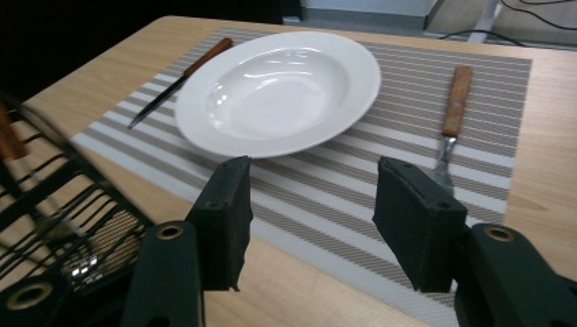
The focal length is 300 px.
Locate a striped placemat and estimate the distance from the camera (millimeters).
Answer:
[408, 108], 296 millimeters

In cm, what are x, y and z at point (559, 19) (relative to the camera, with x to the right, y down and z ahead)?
(135.5, -71.3, 147.0)

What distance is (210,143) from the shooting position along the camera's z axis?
0.853 feet

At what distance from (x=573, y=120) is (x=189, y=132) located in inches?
13.20

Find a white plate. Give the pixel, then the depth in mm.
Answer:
[279, 93], 340 mm

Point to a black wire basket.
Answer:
(46,210)

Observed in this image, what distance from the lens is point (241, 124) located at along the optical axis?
1.025 ft

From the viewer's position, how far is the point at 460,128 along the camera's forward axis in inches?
10.23

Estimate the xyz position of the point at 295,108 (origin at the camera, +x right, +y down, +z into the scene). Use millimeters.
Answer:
(9, -58, 317)

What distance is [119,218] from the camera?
25.9 cm

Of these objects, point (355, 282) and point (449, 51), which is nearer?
point (355, 282)

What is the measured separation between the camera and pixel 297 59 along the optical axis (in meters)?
0.36

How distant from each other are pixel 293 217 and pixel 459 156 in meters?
0.15

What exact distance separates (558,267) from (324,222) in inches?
5.77

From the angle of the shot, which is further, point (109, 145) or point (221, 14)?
point (221, 14)

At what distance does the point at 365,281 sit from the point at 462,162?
0.13 metres

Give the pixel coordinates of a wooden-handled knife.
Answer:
(180, 78)

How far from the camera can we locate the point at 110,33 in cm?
122.8

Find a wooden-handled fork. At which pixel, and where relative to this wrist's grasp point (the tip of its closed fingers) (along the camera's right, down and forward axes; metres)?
[452, 108], offset (0.142, -0.057, 0.158)

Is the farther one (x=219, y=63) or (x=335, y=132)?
(x=219, y=63)

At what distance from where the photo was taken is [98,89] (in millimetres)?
448

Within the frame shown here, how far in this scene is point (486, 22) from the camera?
146.9 cm
